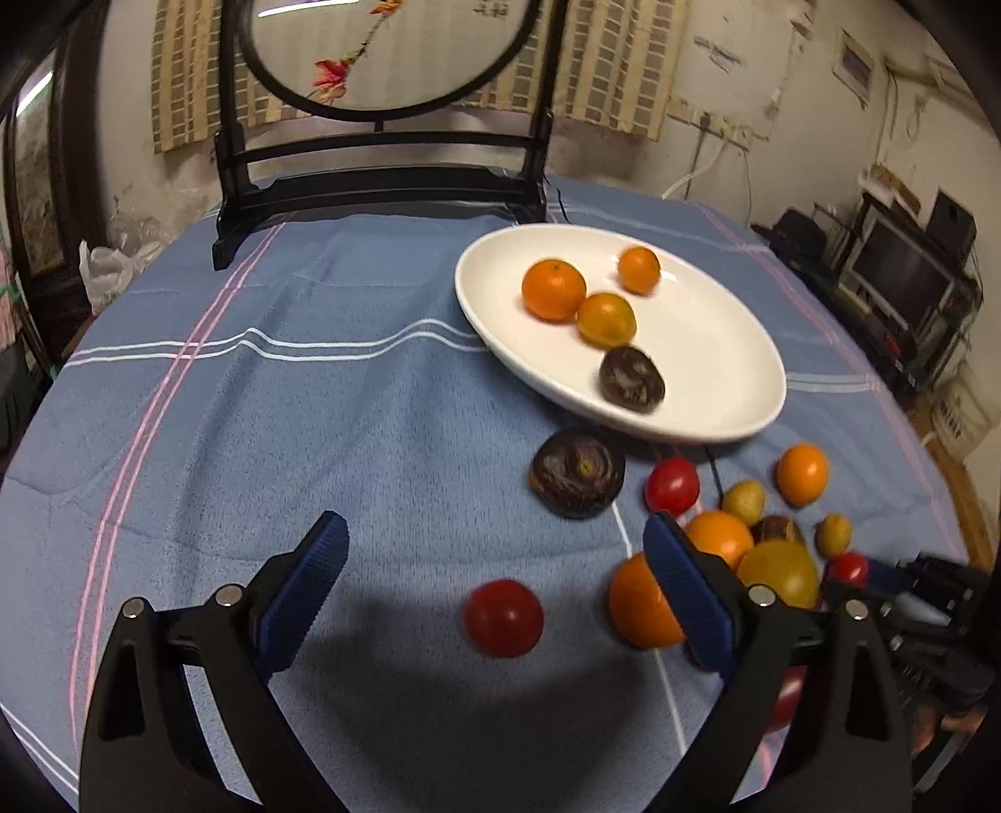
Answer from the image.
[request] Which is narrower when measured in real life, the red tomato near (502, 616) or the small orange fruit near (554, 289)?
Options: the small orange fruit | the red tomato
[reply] the red tomato
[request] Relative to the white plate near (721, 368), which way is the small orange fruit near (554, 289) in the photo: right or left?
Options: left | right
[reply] left
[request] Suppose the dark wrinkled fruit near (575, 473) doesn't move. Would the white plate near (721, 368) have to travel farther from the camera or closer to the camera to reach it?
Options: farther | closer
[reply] closer
